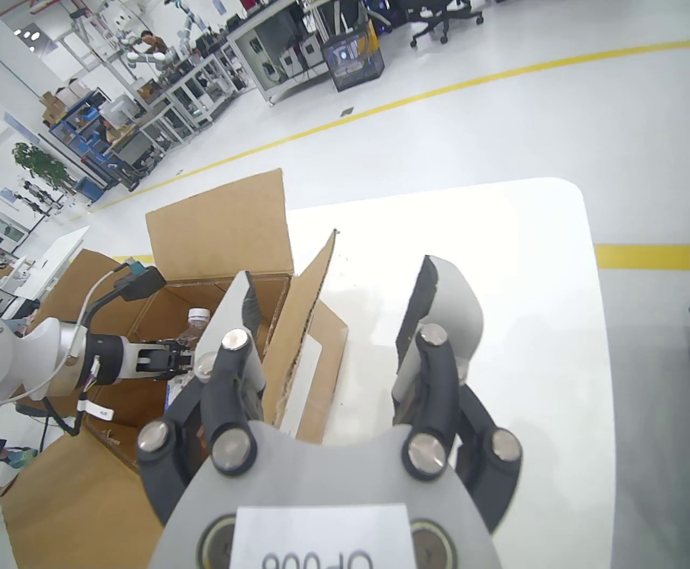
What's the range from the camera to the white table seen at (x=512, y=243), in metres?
0.36
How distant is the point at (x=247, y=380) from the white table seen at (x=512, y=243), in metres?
0.41
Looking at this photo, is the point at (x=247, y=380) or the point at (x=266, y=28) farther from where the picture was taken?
point at (x=266, y=28)
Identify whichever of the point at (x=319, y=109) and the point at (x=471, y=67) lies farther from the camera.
point at (x=319, y=109)
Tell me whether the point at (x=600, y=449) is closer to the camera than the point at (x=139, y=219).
Yes.
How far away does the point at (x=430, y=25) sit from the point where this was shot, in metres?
2.50
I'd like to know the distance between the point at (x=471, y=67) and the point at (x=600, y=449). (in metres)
2.75
